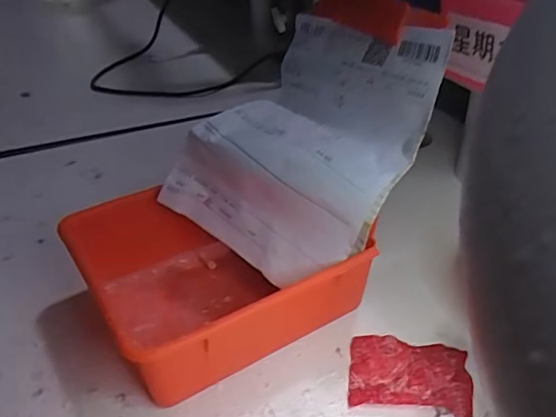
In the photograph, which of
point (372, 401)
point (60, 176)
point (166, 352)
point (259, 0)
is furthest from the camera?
point (259, 0)

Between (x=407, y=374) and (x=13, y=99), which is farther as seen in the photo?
(x=13, y=99)

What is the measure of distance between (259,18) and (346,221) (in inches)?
25.97

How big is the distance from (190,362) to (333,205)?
12.4 centimetres

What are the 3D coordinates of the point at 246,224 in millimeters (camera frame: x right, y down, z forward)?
(-22, 11, 380)

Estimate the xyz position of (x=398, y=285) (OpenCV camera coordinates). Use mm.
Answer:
(96, 61, 417)

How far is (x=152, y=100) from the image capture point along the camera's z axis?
0.717 metres

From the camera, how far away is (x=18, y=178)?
55.5cm

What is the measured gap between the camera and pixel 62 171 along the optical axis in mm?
566

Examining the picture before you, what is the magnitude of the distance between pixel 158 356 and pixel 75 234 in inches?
5.80

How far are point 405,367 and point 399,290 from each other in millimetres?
88

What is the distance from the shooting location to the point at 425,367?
33.9cm

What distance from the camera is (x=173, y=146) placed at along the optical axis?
0.629 m

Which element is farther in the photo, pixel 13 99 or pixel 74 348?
pixel 13 99

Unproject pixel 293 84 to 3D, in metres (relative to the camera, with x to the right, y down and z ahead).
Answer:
(0.012, -0.095, 0.410)

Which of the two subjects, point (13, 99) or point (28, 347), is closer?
point (28, 347)

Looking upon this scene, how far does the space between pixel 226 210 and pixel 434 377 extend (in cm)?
18.1

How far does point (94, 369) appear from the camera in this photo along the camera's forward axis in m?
0.356

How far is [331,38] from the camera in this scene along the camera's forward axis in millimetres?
383

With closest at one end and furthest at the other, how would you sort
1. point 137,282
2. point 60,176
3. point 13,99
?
point 137,282 < point 60,176 < point 13,99

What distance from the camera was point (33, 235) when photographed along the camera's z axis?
471 mm

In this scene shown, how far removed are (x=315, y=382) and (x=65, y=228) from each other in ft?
0.661

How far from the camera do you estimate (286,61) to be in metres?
0.416
